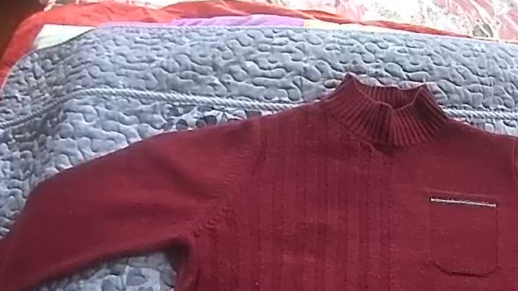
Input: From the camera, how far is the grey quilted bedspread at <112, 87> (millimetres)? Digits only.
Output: 675
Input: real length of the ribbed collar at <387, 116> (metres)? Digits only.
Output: 0.178
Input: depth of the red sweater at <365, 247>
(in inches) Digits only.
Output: 22.9
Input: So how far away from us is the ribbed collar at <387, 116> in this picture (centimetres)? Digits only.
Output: 66.0
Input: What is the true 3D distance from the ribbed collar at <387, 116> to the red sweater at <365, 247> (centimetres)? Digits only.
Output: 18.5
